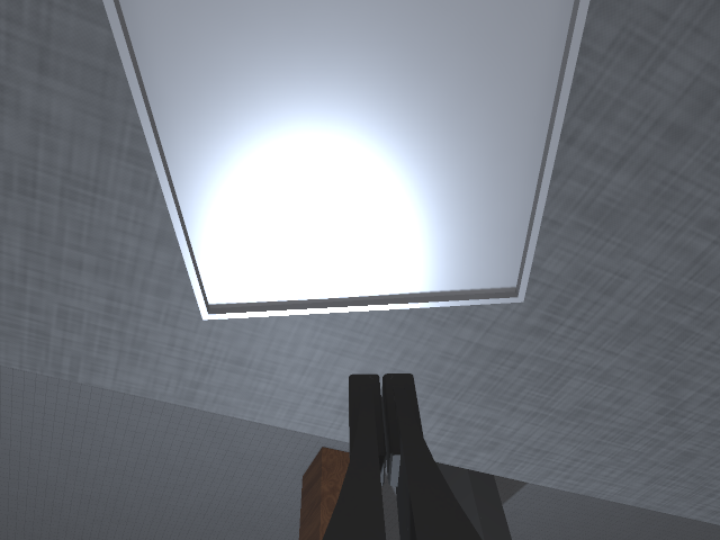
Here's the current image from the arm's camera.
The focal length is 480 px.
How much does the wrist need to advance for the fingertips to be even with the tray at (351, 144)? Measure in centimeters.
20.4 centimeters

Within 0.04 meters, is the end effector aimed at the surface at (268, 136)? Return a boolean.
false

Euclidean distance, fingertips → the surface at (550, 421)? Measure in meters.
0.424 meters

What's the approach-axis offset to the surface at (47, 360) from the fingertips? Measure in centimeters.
21.2 centimeters

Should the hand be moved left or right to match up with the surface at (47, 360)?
left

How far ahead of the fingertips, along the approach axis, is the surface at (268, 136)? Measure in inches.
8.0 inches

